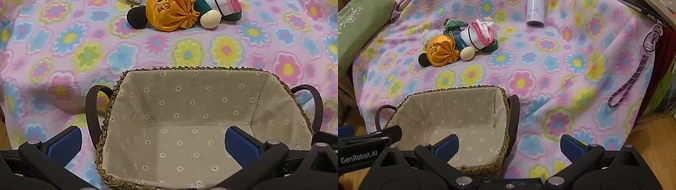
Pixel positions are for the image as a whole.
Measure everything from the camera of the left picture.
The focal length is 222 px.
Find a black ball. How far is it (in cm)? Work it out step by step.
Position in the image: (137, 17)
Opposite edges: (135, 7), (138, 29)
Apparent size = √((138 - 135)² + (29 - 7)²) = 22 px
Physical size ≈ 4.0 cm
Depth = focal length × physical size / apparent size = 222 × 4.0 / 22 = 40.4 cm
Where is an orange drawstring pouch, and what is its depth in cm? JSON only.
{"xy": [169, 8], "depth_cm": 35.1}
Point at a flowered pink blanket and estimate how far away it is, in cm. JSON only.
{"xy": [64, 38], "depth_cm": 37.7}
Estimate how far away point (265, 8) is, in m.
0.45
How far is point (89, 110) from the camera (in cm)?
21.8
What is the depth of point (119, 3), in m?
0.46
